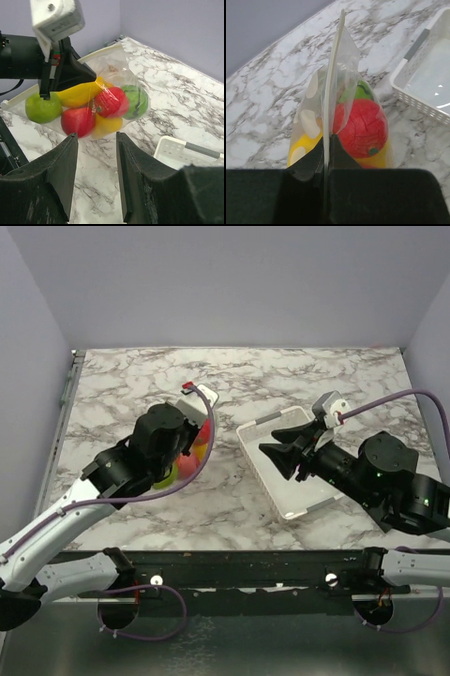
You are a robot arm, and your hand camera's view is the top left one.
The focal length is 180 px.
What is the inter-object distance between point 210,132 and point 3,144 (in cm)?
67.1

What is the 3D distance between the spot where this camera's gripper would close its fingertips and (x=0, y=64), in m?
0.155

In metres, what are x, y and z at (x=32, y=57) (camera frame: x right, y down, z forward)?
(-0.097, -0.067, 0.220)

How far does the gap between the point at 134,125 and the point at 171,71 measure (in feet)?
1.046

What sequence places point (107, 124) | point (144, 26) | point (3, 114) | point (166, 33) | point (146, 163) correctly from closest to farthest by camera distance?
point (146, 163) → point (107, 124) → point (3, 114) → point (166, 33) → point (144, 26)

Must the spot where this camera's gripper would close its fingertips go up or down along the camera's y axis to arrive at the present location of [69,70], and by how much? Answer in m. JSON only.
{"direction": "up", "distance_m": 0.082}

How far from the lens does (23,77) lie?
0.235m

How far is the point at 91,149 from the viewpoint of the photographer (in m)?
0.563

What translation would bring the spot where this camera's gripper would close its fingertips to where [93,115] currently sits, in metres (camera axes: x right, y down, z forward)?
(-0.021, -0.014, 0.182)

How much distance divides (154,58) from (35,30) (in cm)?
72.7

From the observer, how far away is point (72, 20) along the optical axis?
17.0 cm

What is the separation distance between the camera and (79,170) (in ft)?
1.716

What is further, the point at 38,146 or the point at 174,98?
the point at 174,98

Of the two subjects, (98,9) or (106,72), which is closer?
(106,72)

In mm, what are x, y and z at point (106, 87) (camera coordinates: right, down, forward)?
(-9, -44, 334)

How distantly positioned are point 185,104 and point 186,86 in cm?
9.6

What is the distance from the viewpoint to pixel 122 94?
33.5cm

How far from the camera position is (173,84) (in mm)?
721

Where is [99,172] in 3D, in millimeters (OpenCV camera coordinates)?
(-34, 173, 517)

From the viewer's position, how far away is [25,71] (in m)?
0.227

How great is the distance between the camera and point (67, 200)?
0.342 ft

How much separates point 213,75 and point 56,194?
799 mm

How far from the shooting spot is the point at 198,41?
0.701 m

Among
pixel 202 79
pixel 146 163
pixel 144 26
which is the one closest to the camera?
pixel 146 163

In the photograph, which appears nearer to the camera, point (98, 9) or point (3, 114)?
point (3, 114)

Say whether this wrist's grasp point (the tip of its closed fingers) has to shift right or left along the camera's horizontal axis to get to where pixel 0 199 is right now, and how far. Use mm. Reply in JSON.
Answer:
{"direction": "left", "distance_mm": 16}
